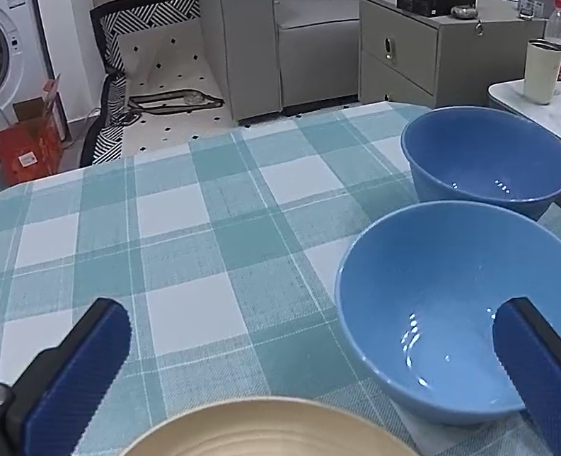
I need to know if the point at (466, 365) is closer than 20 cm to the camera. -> No.
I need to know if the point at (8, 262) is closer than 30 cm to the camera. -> No.
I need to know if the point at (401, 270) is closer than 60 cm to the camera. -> Yes.
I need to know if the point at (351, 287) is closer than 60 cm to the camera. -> Yes.
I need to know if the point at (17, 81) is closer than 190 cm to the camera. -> Yes.
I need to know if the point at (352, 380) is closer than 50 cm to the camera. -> Yes.
